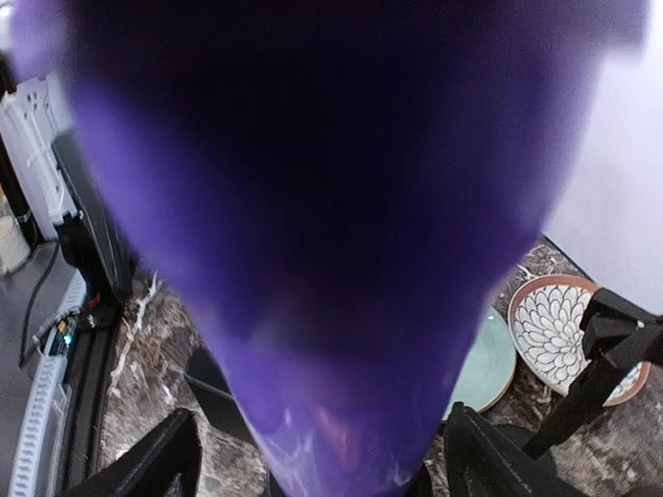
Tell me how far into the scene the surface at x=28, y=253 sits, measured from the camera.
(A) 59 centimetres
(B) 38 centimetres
(A)
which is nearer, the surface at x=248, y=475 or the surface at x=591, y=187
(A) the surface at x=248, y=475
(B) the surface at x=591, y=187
(A)
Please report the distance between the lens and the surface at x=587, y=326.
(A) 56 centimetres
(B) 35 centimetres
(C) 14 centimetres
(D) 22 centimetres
(C)
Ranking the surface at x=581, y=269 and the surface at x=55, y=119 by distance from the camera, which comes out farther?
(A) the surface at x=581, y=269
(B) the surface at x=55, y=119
(A)
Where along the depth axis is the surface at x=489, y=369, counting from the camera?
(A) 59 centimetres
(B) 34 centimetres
(B)
